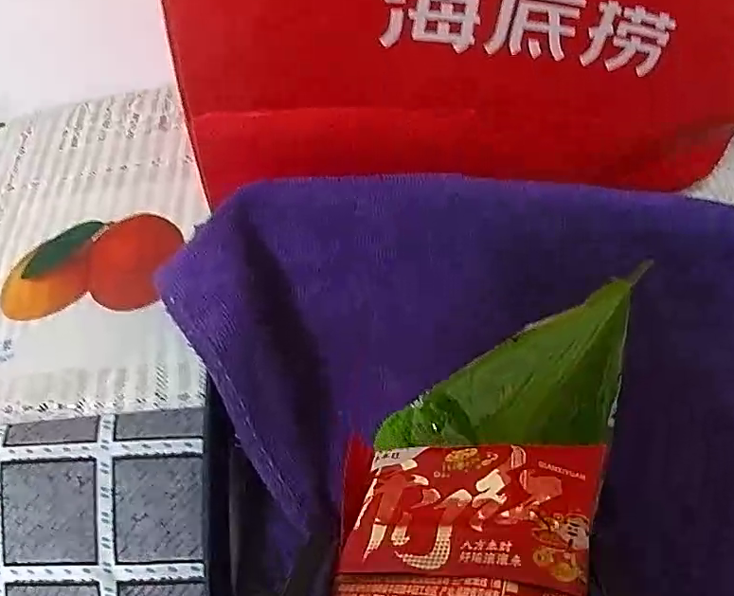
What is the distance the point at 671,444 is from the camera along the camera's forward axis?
17.5 centimetres

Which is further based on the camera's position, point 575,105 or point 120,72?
point 120,72

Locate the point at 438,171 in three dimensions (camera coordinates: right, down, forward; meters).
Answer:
(0.026, -0.048, 0.216)

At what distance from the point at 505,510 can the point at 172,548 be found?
10.8 cm

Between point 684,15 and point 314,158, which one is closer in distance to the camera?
point 684,15

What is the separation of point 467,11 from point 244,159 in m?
0.094

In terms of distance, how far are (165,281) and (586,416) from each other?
0.128m

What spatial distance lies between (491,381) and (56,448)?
139 millimetres

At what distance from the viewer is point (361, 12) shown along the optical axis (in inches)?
6.45

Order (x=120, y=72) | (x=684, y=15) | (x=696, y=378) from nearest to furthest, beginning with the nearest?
(x=684, y=15), (x=696, y=378), (x=120, y=72)

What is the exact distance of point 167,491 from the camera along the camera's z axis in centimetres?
16.5

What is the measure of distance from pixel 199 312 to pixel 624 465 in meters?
0.141

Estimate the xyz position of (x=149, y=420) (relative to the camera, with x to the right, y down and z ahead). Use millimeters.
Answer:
(-72, 37, 178)

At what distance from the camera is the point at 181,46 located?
0.167 meters

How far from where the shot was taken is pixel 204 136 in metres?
0.200

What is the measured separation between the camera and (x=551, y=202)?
19.6 centimetres

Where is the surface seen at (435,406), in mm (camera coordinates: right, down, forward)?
(19, 30, 157)

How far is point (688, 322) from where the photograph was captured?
0.659 feet

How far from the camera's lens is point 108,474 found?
16.6cm

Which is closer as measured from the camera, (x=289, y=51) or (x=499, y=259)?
(x=289, y=51)

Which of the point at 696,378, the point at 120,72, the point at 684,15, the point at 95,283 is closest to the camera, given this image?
the point at 684,15

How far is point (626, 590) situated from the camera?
80mm

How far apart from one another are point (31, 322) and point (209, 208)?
85 millimetres
